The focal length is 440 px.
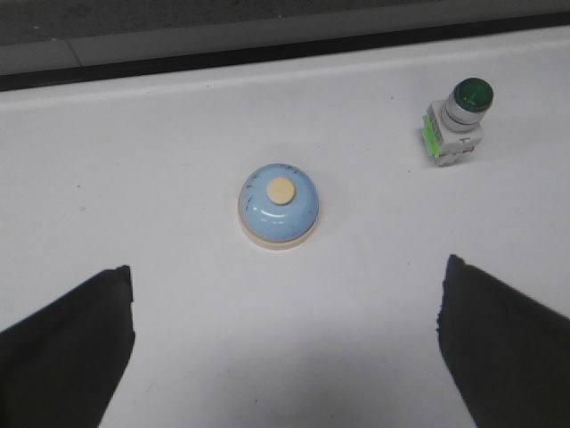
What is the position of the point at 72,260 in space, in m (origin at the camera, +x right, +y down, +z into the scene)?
(-0.156, 0.049, 0.322)

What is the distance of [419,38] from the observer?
1.321 ft

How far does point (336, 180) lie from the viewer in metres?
0.352

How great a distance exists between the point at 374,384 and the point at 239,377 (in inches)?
3.59

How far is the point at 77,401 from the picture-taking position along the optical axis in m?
0.074

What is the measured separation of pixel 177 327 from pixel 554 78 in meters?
0.381

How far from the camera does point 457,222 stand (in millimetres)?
340

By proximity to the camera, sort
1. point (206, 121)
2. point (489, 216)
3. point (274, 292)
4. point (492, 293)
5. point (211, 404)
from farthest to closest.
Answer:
point (206, 121) → point (489, 216) → point (274, 292) → point (211, 404) → point (492, 293)

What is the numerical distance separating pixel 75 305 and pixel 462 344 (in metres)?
0.075

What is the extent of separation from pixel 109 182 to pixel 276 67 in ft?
0.568

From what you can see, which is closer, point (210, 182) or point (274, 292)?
point (274, 292)

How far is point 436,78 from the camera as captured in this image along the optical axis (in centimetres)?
39.0

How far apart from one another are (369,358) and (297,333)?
51mm

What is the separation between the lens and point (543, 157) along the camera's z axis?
0.363 meters

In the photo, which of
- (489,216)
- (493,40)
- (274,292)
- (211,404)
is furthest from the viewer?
(493,40)

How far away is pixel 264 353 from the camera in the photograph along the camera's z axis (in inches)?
11.90

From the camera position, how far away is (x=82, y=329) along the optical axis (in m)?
0.078

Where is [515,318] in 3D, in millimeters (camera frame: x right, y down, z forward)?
(39, 21, 76)

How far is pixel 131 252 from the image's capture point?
325 millimetres

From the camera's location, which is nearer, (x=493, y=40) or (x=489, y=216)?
(x=489, y=216)

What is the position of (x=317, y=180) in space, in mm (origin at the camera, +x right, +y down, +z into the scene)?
(26, -11, 352)

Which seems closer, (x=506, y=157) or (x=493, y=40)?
(x=506, y=157)

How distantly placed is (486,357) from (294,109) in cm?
31.4
